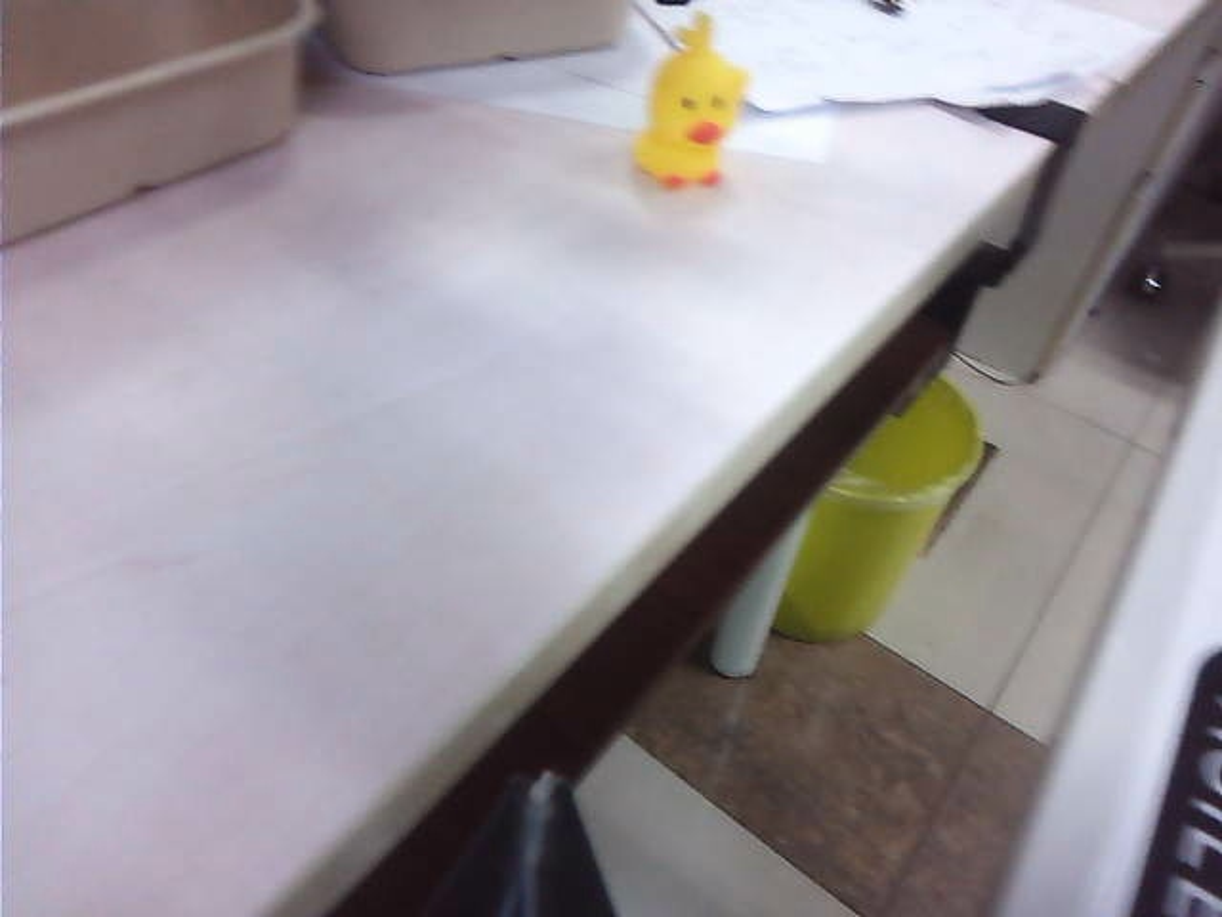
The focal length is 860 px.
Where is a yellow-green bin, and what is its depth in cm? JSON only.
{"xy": [881, 507], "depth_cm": 87.6}
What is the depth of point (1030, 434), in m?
1.351
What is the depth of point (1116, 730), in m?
0.196
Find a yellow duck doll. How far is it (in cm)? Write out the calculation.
Location: (697, 85)
Edge pixels: (654, 91), (737, 114)
Size in the image = √((737 − 654)² + (114 − 91)²) = 86 px
Actual size ≈ 3.4 cm
Distance from the camera = focal length × actual size / size in the image = 860 × 3.4 / 86 = 34.0 cm
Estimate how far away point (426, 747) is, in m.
0.185
